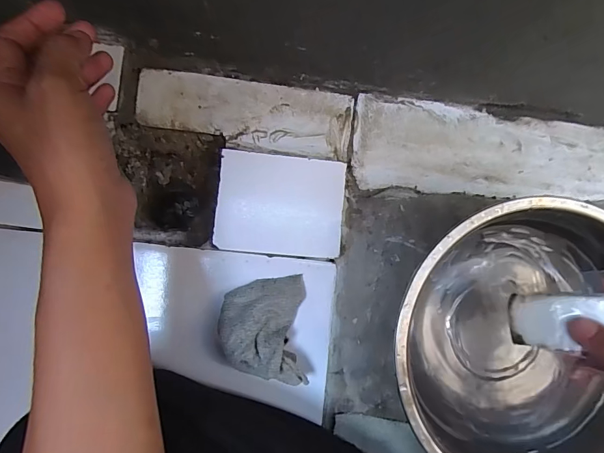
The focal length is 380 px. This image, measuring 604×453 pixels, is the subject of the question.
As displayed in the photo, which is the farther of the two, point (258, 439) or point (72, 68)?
point (258, 439)

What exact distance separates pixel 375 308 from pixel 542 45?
25.0 centimetres

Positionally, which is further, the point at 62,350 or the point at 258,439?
the point at 258,439

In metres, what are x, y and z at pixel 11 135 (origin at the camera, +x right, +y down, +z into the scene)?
(-0.152, -0.048, 0.198)

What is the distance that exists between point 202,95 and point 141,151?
8.3cm

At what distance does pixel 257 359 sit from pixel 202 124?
0.227 m

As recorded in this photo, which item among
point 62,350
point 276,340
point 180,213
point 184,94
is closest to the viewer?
point 62,350

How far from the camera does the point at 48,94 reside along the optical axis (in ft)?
0.631

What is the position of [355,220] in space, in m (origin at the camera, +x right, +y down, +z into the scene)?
(0.051, -0.006, 0.361)

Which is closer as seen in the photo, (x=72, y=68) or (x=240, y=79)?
(x=72, y=68)

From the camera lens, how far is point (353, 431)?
0.345 m

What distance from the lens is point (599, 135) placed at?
1.326 ft

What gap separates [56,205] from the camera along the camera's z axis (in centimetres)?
19.5

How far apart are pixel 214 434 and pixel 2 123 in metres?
0.219

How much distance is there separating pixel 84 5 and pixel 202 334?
280 millimetres

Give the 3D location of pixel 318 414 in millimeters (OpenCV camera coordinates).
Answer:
(15, 173, 346)

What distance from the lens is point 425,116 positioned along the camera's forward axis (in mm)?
390

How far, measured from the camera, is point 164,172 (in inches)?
15.41

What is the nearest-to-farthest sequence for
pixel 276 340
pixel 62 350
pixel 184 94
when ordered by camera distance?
pixel 62 350
pixel 276 340
pixel 184 94

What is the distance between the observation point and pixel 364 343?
35.6cm

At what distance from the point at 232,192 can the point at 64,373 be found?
0.656ft

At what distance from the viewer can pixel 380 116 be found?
15.13 inches

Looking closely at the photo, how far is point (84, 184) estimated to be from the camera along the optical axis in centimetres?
19.5
